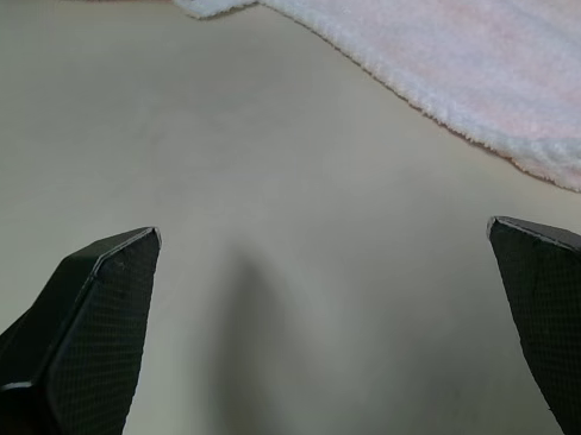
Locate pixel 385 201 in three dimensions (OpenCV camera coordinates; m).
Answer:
(0.031, -0.005, 0.153)

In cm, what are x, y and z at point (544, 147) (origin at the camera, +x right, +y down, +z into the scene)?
(8.8, -2.4, 16.3)

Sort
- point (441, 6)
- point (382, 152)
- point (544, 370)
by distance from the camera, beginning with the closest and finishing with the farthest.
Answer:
1. point (544, 370)
2. point (382, 152)
3. point (441, 6)

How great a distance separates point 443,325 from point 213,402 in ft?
0.204

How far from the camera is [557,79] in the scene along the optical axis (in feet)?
0.624

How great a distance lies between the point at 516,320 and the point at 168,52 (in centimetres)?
17.8

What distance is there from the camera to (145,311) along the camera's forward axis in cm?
9.2

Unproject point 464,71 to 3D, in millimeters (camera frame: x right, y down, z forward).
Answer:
(73, -61, 195)

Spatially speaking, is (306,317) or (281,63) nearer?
(306,317)

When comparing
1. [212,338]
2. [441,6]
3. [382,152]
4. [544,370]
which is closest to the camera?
[544,370]

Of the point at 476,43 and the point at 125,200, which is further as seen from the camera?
the point at 476,43

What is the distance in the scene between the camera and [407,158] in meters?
0.166

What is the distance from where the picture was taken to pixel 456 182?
159mm

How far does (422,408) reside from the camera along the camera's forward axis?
11.2 centimetres

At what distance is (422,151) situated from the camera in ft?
0.554

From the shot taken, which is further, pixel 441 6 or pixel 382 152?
pixel 441 6

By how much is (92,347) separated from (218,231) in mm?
82

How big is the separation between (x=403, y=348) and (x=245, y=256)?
5.2 cm

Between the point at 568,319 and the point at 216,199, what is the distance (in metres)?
0.108

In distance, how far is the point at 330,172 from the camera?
0.532ft

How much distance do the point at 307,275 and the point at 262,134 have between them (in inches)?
2.45

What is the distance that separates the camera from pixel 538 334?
0.272ft

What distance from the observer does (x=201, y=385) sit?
11.7cm
